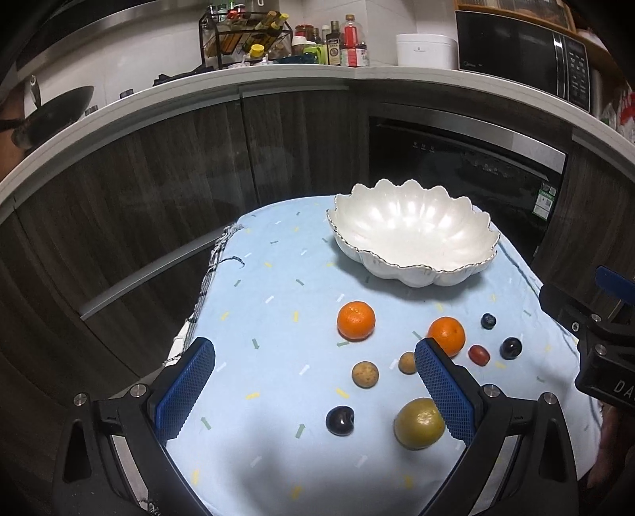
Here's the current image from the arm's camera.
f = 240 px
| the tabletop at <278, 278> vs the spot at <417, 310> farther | The tabletop at <278, 278> |
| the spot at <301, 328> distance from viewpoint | 293 mm |
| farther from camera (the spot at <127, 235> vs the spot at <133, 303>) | The spot at <133, 303> |
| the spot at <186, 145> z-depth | 430 mm |
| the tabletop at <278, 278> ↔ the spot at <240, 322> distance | 95 mm |
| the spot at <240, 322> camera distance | 302 mm |
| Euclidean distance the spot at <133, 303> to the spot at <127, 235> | 187 mm |
